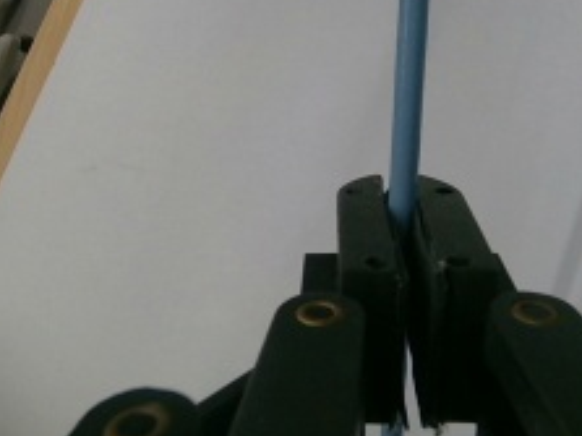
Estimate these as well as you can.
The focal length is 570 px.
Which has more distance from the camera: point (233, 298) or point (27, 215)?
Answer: Point (27, 215) is the more distant one.
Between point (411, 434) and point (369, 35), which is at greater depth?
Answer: Point (369, 35).
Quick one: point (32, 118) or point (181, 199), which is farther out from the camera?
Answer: Point (32, 118) is deeper.
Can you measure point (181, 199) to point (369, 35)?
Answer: roughly 120 millimetres
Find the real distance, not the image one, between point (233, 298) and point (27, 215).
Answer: I get 190 millimetres.
